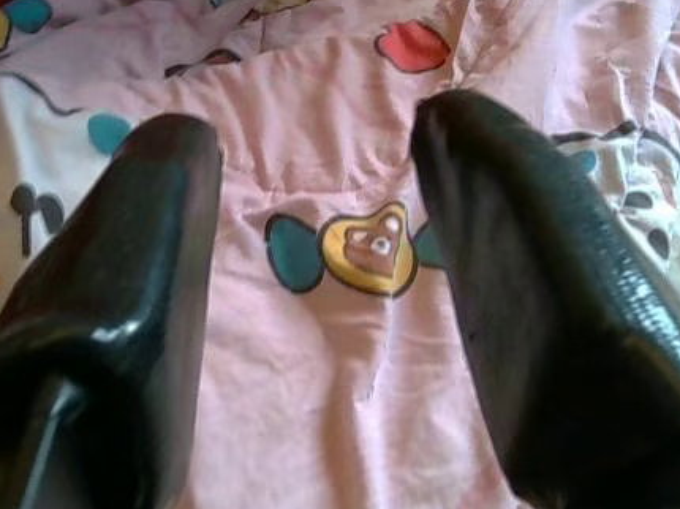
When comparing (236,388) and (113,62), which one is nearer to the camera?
(236,388)

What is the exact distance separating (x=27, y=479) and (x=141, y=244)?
0.024 meters

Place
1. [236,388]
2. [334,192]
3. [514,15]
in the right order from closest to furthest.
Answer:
[236,388] → [334,192] → [514,15]

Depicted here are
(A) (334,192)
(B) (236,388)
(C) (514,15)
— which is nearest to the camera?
(B) (236,388)

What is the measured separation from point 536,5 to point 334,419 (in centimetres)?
37.4

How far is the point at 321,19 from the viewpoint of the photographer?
1.790 feet

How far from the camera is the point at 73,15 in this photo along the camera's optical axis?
50.7 centimetres

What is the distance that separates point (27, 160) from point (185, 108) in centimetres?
12.6

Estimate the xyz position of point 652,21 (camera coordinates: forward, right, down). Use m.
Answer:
(0.519, 0.258, -0.194)

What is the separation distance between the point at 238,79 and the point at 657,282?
425mm

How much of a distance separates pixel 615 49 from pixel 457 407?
0.332m

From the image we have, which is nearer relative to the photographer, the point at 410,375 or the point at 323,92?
the point at 410,375

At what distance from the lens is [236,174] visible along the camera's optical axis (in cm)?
40.7

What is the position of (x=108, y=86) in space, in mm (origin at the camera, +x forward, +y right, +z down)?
(414, -158, -114)

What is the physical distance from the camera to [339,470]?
33.2 centimetres

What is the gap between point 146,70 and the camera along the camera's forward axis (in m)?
0.485

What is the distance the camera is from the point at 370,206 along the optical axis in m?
0.412

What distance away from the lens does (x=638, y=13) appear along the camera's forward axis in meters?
0.527

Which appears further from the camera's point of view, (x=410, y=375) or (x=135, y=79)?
(x=135, y=79)

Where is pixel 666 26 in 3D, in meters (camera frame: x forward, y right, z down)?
(0.519, 0.270, -0.189)

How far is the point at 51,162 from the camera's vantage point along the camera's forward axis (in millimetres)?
335

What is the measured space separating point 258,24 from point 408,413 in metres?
0.379

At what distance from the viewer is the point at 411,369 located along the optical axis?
364 millimetres
